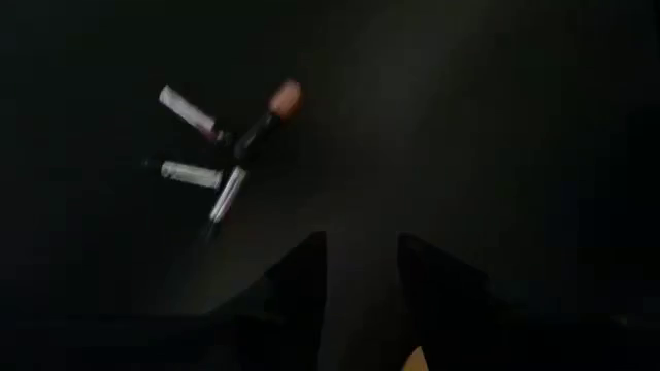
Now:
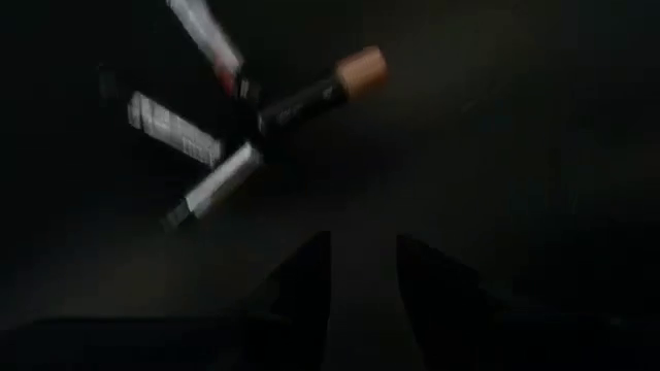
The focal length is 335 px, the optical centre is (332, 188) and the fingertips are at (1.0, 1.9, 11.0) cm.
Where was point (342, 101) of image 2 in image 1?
[281, 122]
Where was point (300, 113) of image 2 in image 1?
[258, 138]
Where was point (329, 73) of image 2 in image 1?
[267, 107]
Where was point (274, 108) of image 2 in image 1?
[242, 140]
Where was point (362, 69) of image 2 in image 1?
[286, 98]
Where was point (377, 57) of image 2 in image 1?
[293, 86]
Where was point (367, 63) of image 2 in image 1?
[288, 92]
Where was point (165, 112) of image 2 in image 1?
[181, 166]
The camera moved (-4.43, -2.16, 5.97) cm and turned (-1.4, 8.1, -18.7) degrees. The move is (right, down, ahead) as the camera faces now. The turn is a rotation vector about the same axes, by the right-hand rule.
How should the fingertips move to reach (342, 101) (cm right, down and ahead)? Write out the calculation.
Same point in image 1: (281, 122)
Lens distortion: small
Corrected for the turn = (281, 122) rotated by (1.4, -8.1, 18.7) degrees = (258, 91)
Parallax in x = 258 - 342 = -84 px
Pixels from centre = 258 - 332 = -74 px
Depth = (focal length × move right - pixels from centre × move ahead) / parallax = (335 × (-4.43) - (-74) × 5.97) / (-84) = (-1484.05 - (-441.78)) / (-84) = -1042.27 / (-84) = 12.4 cm
Right of the camera = (x - centre x) × depth / focal length = (342 - 332) × 12.4 / 335 = 0.4 cm
Down from the camera = (y - centre y) × depth / focal length = (101 - 188) × 12.4 / 335 = -3.2 cm
Offset = (right, down, depth) - fingertips = (0.4, -3.2, 12.4) - (1.0, 1.9, 11.0) = (-0.6, -5.1, 1.4) cm
Would the fingertips close on that exact spot? no
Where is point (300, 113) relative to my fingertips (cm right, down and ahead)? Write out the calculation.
Same point in image 1: (258, 138)
Lens distortion: small
Corrected for the turn = (258, 138) rotated by (1.4, -8.1, 18.7) degrees = (229, 98)
Parallax in x = 229 - 300 = -71 px
Pixels from centre = 229 - 332 = -103 px
Depth = (focal length × move right - pixels from centre × move ahead) / parallax = (335 × (-4.43) - (-103) × 5.97) / (-71) = (-1484.05 - (-614.91)) / (-71) = -869.14 / (-71) = 12.2 cm
Right of the camera = (x - centre x) × depth / focal length = (300 - 332) × 12.2 / 335 = -1.2 cm
Down from the camera = (y - centre y) × depth / focal length = (113 - 188) × 12.2 / 335 = -2.7 cm
Offset = (right, down, depth) - fingertips = (-1.2, -2.7, 12.2) - (1.0, 1.9, 11.0) = (-2.2, -4.6, 1.2) cm
Would the fingertips close on that exact spot? no
